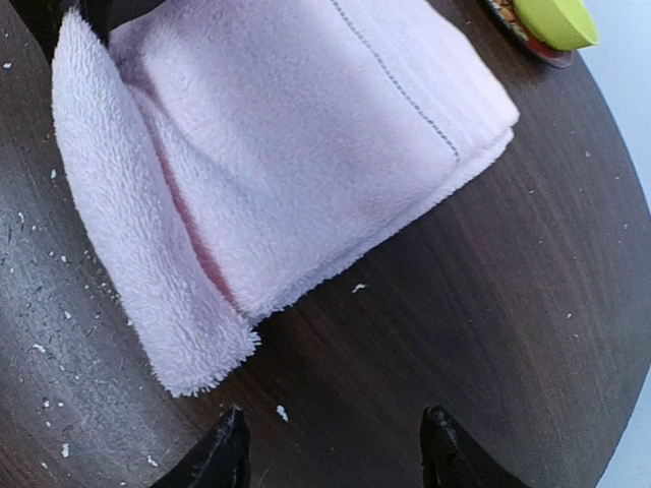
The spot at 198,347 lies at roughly 9 cm from the camera.
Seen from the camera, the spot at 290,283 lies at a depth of 12 cm.
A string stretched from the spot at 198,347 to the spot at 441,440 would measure 7 cm.
